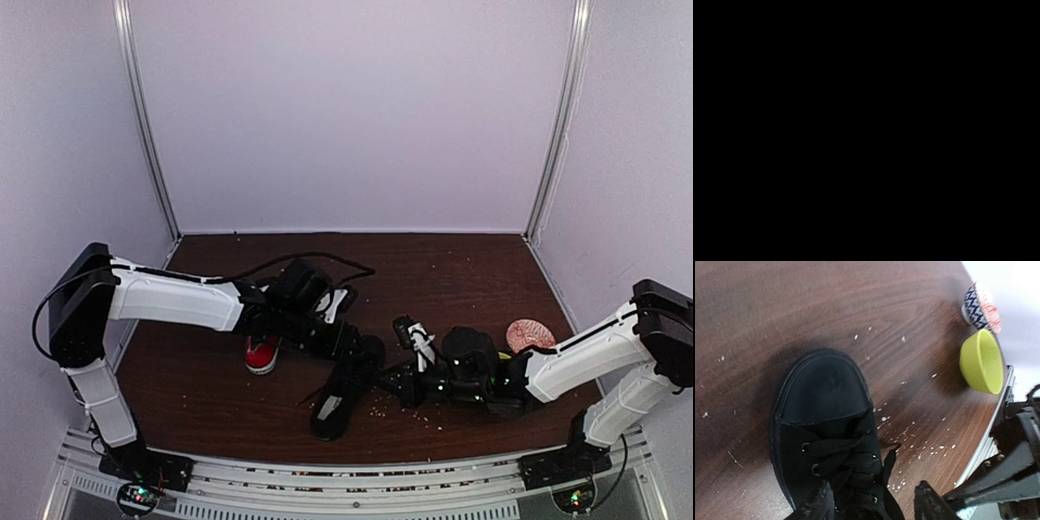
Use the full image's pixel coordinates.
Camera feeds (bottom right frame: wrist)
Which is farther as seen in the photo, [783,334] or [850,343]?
[850,343]

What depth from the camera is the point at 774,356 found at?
138mm

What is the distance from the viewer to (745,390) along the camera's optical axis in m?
0.12

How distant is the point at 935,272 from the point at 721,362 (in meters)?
0.37

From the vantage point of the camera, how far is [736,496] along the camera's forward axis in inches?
4.23

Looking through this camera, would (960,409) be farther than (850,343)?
Yes

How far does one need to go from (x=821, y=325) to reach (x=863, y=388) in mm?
79

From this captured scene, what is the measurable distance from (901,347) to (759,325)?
158mm

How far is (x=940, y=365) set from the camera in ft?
0.83

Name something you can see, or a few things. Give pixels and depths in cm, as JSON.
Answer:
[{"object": "black shoe", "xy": [825, 396], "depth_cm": 11.8}]

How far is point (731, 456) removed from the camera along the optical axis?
0.11 metres

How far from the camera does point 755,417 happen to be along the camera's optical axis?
0.13 m

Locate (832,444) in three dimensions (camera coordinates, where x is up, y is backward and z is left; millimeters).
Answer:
(-32, -113, 26)

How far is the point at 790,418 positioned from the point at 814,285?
13.8 centimetres

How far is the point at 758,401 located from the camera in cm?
12.8

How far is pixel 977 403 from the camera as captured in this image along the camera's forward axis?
0.31 m

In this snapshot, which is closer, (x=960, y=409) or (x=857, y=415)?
(x=857, y=415)

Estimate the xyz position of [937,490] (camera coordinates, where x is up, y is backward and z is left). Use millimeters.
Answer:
(-143, -237, -99)
